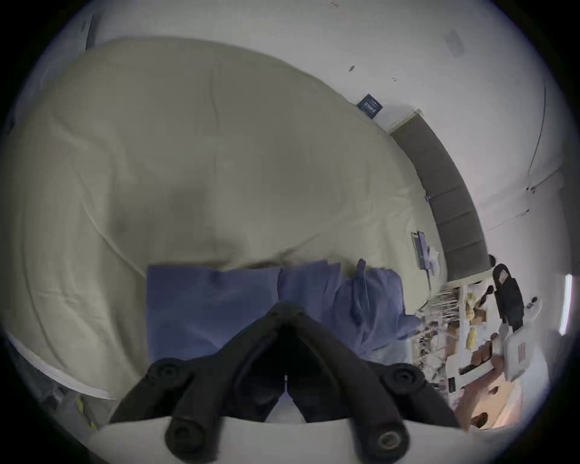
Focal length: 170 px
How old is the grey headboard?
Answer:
Can't tell from the photo.
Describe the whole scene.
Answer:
A tilted wide-angle view shows a bed with a pale beige sheet and a crumpled blue-purple cloth lying on it. Black gripper parts are at the bottom edge, and a grey padded headboard stands at the far end of the bed. Cluttered shelving and a white wall are visible on the right.
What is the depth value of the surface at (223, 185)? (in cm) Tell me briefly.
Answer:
Seen from the camera, the surface at (223, 185) lies at a depth of 19.6 cm.
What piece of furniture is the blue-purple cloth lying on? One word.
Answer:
Bed
